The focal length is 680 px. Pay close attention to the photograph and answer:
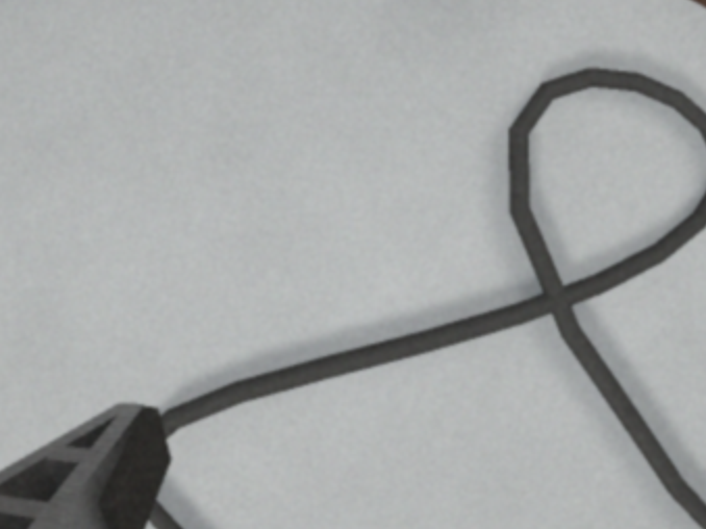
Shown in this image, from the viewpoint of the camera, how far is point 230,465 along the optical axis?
0.15m

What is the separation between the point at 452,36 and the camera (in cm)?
15.7

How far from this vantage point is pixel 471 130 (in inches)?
6.11

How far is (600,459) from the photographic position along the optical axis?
14.8 centimetres

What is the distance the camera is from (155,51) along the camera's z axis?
0.16m

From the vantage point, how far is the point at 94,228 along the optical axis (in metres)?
0.15

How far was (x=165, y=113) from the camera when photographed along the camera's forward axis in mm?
155

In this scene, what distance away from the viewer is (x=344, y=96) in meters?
0.16

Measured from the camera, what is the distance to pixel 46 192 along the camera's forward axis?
0.503 ft
